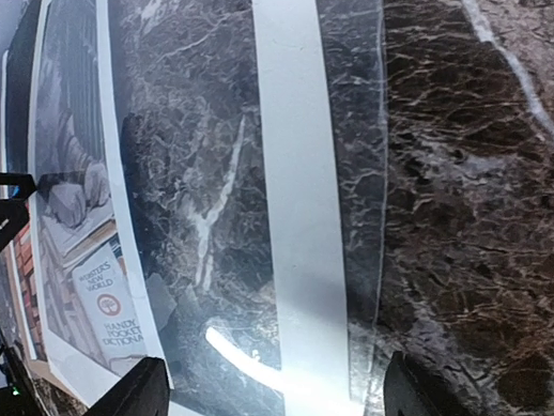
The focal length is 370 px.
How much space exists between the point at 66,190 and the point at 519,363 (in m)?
0.255

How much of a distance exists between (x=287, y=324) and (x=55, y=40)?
0.291 m

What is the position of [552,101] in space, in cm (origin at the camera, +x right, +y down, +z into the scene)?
(6.8, -2.6, 7.0)

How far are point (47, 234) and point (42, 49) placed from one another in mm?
172

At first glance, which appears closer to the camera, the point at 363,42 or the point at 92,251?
the point at 363,42

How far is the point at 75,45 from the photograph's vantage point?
0.707ft

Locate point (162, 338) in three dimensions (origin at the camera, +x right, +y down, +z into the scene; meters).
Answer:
(-0.055, 0.063, 0.162)

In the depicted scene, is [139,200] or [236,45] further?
[139,200]

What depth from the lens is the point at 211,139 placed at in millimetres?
138

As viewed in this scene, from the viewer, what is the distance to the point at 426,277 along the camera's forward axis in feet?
0.305

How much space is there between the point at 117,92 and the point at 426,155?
15.9 cm

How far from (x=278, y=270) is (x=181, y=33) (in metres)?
0.112

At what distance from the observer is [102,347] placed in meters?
0.197

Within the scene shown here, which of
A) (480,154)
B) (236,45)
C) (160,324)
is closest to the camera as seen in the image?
(480,154)

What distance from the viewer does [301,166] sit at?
11.5cm

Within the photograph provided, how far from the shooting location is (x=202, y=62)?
14.1 centimetres

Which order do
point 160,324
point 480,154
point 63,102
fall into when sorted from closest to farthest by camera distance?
point 480,154 → point 160,324 → point 63,102

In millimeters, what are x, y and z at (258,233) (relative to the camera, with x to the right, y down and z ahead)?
(-6, 9, 127)

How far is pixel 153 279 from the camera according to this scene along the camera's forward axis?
0.164 meters

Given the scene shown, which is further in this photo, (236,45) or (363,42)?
(236,45)

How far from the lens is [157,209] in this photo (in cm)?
16.1

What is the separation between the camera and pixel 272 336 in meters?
0.125

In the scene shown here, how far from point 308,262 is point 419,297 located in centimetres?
3.7
